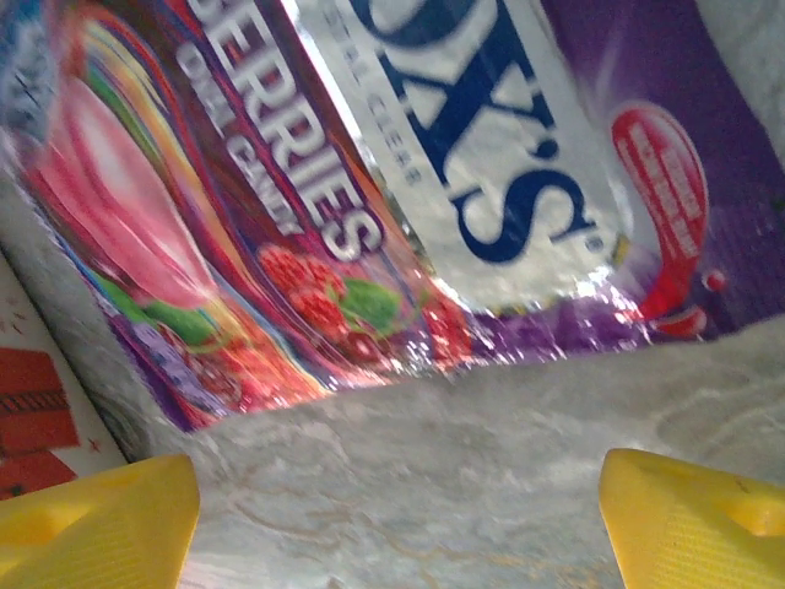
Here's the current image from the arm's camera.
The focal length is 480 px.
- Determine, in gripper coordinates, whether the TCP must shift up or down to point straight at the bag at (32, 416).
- Move down.
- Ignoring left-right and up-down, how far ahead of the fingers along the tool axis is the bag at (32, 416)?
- That'd be 8.2 cm.
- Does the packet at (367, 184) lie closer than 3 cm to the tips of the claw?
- No
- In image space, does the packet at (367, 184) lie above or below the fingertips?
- The packet at (367, 184) appears above the fingertips in the 2D image.
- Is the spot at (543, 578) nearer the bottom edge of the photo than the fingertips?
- Yes.
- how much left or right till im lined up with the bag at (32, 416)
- Approximately 14.6 cm left.
